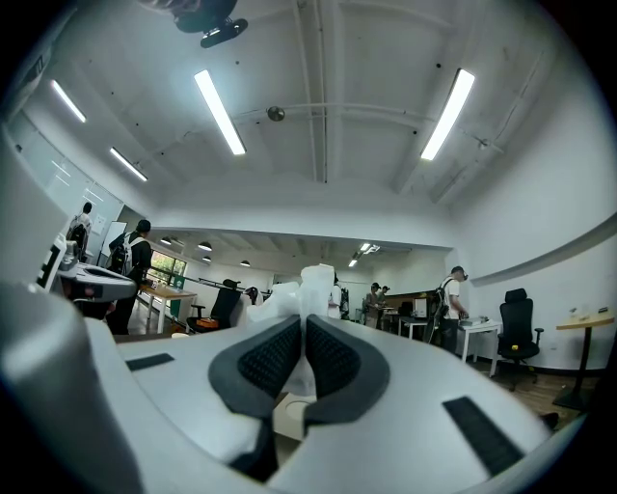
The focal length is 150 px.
Work out how far the spot at <422, 235> is from the camera's viewpoint. Answer in a sentence. That's 2.31 meters.
What's the as-the-crow-flies distance from the spot at <264, 207> to the spot at <201, 171>? Tell me briefly. Looks like 2.34 meters.
The spot at <264, 207> — depth? Tell me briefly. Somewhere near 2.87 meters.
Does the gap between the lens and the spot at <416, 126> exceed 0.86 meters? (yes/no) yes
Distance of the spot at <404, 178> from the lens? Answer in a sentence. I'd estimate 2.33 meters.
Distance of the spot at <343, 254> from the lens? Answer in a sentence. It's about 5.76 meters away.
Depth estimate for the spot at <355, 240>, please. Tell me briefly. 2.51 meters or so.
What's the distance from my viewpoint to the spot at <201, 171>? Tell me briefly. 3.16 meters.
